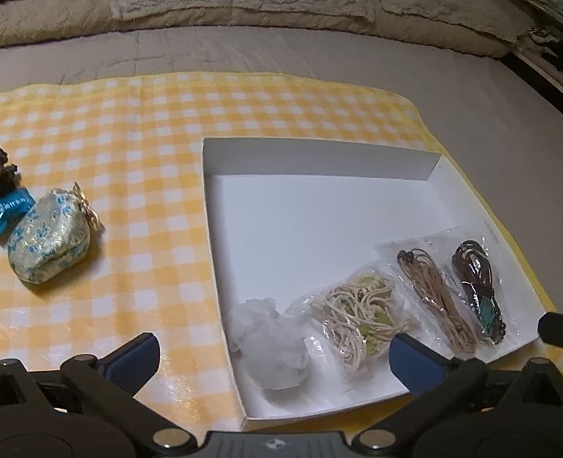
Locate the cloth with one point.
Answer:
(134, 147)

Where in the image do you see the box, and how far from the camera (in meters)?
(322, 157), 0.391 meters

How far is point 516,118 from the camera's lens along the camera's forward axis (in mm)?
747

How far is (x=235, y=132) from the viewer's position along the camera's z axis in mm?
436

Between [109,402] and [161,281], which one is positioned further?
[161,281]

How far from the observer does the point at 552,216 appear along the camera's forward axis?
1.632 ft

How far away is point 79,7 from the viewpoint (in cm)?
56.0

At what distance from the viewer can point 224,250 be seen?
31.1 cm

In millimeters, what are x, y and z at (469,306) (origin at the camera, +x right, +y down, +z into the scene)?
(192, 76, 313)

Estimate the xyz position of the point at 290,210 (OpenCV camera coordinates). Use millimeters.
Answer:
(9, -19, 360)

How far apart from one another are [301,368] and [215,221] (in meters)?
0.17

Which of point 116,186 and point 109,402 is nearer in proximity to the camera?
point 109,402

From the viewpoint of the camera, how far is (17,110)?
1.271ft

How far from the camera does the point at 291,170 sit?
0.39 metres

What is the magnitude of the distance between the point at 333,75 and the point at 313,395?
57.5 centimetres

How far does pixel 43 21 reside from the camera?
52.5cm

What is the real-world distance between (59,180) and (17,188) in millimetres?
53

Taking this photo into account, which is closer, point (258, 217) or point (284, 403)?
point (284, 403)

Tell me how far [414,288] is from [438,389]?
260mm
